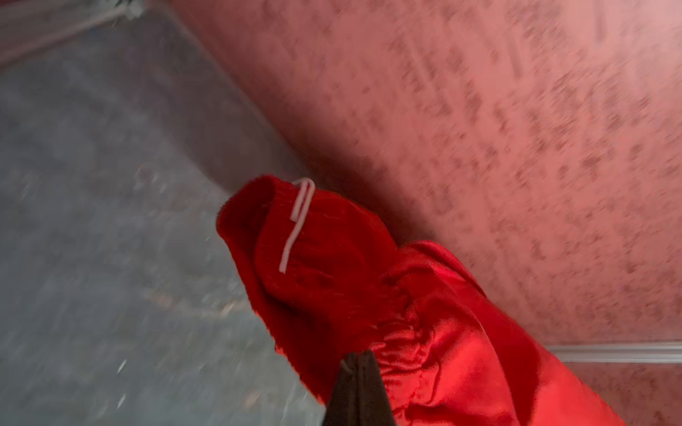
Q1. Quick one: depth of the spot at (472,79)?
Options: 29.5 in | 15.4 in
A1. 15.4 in

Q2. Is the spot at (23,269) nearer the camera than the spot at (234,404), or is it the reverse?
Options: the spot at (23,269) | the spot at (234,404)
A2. the spot at (23,269)

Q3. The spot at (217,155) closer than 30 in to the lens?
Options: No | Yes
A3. Yes

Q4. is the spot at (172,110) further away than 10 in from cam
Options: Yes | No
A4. Yes

